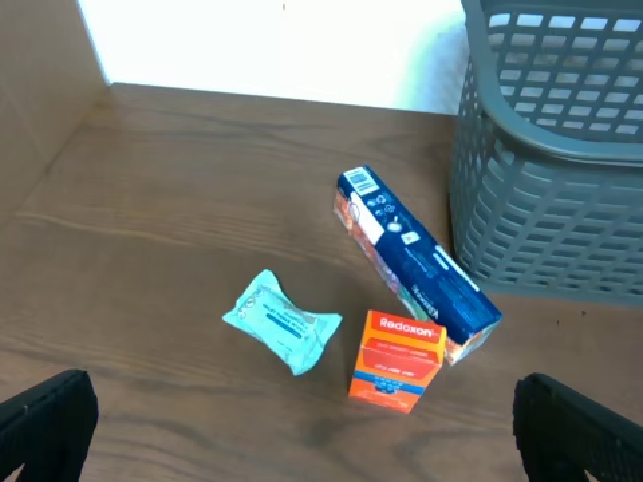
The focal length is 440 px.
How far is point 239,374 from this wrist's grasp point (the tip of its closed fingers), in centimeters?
42.7

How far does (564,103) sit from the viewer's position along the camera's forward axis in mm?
589

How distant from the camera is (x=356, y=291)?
562 mm

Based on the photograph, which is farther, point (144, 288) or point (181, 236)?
point (181, 236)

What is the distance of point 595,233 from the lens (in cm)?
42.8

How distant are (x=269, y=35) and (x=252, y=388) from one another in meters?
0.553

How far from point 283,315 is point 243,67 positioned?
1.597ft

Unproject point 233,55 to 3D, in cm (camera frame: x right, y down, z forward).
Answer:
(-15.3, -32.3, 74.9)

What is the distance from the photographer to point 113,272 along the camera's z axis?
1.876 ft

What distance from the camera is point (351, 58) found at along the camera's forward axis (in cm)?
72.4

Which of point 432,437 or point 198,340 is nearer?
point 432,437

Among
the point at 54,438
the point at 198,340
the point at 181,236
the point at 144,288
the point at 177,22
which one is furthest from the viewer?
the point at 177,22

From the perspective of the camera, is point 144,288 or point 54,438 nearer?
point 54,438

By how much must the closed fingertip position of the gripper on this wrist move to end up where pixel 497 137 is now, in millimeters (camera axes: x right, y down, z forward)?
(150, -119, 268)

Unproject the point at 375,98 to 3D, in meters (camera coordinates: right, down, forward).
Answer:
(0.096, -0.254, 0.780)

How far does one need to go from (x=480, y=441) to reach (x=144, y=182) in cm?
57.7

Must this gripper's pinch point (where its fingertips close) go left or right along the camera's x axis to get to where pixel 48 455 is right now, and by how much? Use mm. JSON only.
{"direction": "left", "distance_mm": 47}

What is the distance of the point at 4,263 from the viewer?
577mm

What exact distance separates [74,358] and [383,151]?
534mm

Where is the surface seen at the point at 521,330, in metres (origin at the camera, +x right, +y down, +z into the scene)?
(0.242, 0.108, 0.535)

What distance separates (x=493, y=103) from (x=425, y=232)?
0.208 m

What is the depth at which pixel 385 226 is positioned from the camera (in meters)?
0.534

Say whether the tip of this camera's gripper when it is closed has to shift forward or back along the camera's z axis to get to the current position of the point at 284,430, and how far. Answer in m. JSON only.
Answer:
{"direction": "forward", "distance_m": 0.365}

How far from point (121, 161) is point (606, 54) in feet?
2.291

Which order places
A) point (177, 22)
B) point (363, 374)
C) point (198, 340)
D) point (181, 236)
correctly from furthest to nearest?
point (177, 22) > point (181, 236) > point (198, 340) > point (363, 374)

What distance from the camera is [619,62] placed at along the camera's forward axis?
0.540 meters

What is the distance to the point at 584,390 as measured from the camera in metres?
0.493
